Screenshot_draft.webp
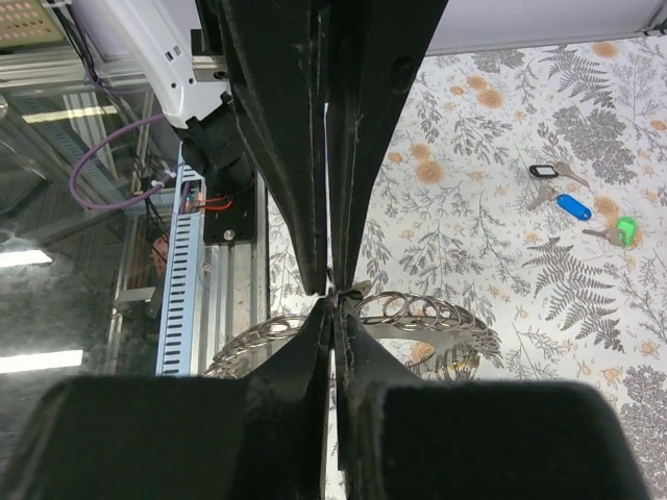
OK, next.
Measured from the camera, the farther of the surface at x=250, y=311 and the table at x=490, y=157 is the table at x=490, y=157.
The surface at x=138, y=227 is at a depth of 56.1 cm.
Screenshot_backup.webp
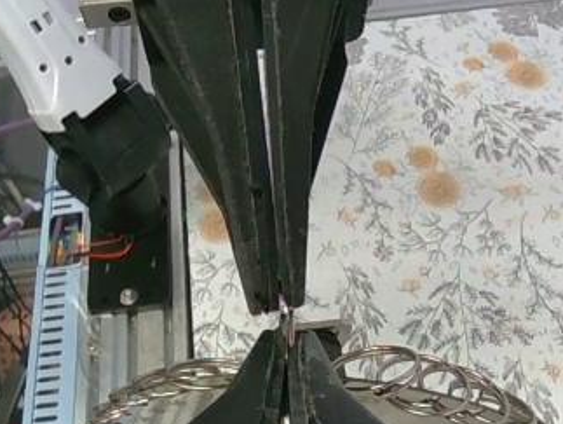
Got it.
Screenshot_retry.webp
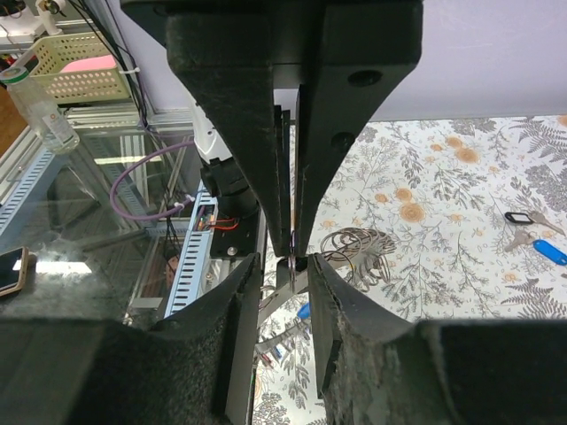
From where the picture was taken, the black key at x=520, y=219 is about 53.0 cm away.
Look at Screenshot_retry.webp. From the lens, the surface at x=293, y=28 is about 7.9 cm away.
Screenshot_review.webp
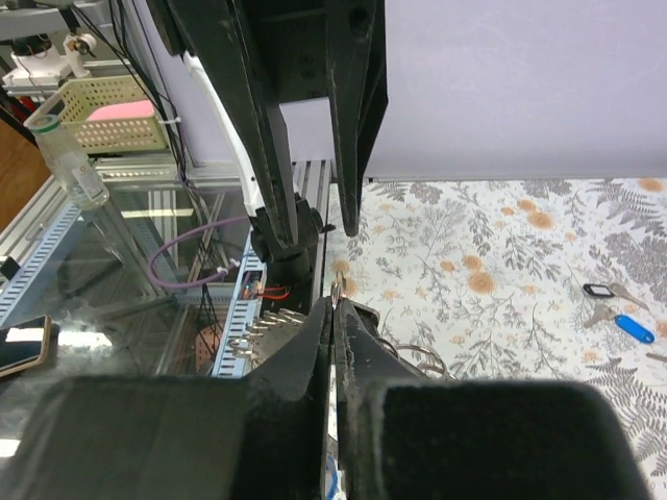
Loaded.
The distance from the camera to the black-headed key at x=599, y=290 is 56.9 cm.
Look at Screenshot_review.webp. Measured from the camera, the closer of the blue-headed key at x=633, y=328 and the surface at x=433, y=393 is the surface at x=433, y=393.
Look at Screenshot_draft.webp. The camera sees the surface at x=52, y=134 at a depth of 64.8 cm.
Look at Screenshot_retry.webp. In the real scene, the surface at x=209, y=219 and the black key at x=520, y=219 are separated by 49.4 cm, point to point.
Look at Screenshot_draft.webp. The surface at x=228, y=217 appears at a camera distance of 55.1 cm.
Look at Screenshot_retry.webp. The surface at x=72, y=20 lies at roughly 111.5 cm from the camera.
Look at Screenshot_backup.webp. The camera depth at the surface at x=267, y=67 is 14.0 cm.
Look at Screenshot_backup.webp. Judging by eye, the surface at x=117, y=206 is 56.9 cm from the camera.
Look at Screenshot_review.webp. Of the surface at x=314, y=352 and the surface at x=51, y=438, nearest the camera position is the surface at x=51, y=438.
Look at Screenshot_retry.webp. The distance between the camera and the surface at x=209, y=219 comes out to 58.4 cm.
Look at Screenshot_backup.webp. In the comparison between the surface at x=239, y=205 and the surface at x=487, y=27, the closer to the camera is the surface at x=239, y=205.
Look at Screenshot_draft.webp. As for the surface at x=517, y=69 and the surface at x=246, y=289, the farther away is the surface at x=517, y=69.
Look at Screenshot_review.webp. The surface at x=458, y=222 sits 68.6 cm from the camera.
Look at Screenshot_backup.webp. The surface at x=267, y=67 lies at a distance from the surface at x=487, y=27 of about 68.0 cm.
